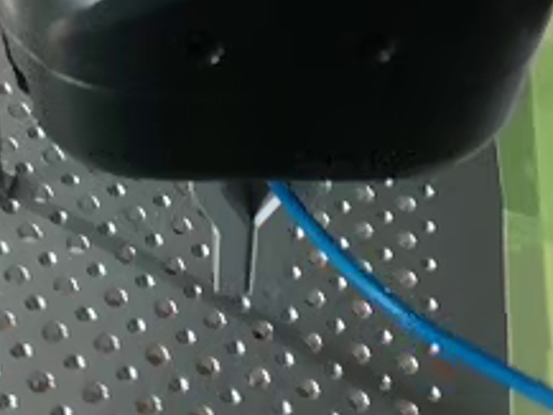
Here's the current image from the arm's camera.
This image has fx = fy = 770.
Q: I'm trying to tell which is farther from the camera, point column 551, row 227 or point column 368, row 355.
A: Point column 551, row 227 is further away.
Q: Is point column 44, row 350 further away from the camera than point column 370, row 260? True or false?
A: false
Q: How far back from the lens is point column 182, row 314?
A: Estimated at 30.3 cm.
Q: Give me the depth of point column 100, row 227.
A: Somewhere near 31.6 cm.
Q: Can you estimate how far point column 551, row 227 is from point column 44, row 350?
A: Around 23.9 cm, point to point.
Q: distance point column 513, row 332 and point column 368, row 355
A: Straight line: 6.7 cm.
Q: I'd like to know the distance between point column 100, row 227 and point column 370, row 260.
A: About 11.7 cm apart.
